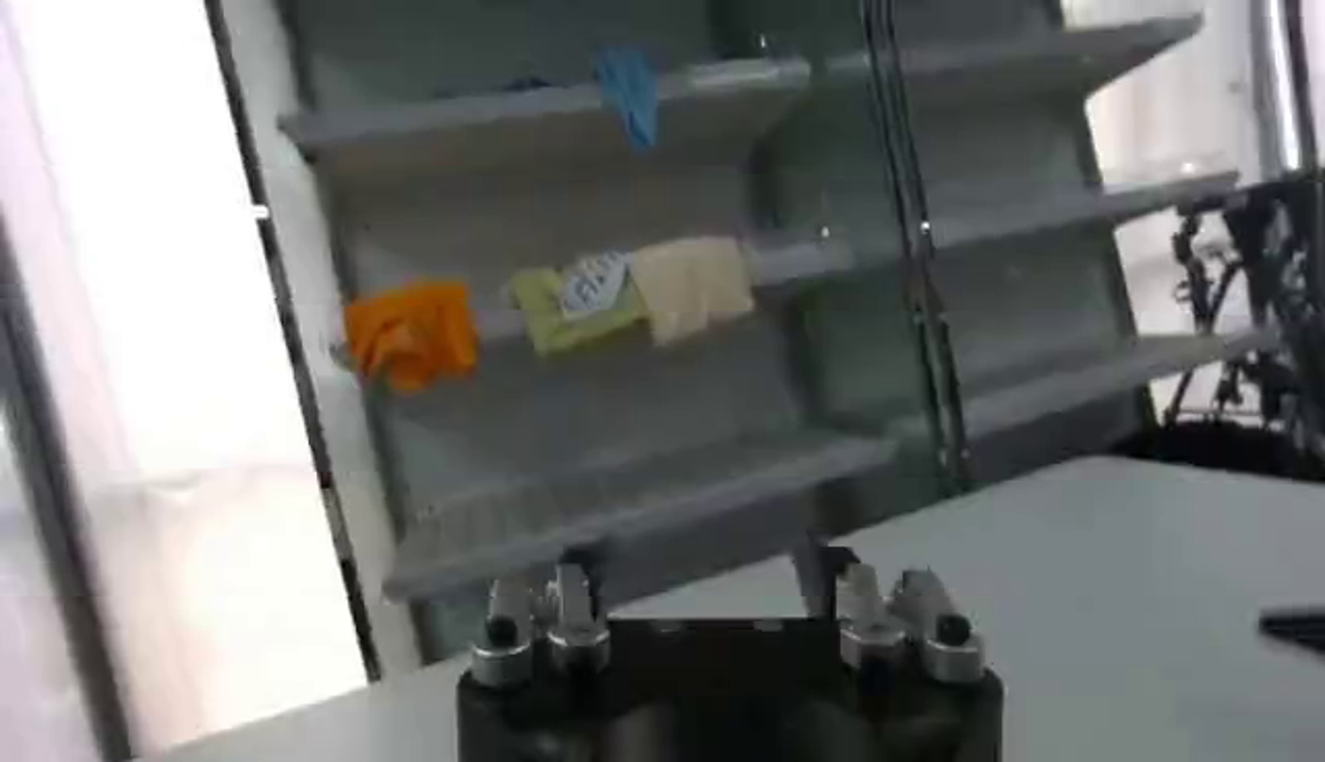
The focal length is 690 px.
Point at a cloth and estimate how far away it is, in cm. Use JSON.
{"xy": [410, 332], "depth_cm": 101.6}
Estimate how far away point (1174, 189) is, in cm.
150.3
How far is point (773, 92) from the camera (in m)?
1.281
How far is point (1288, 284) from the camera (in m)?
1.694
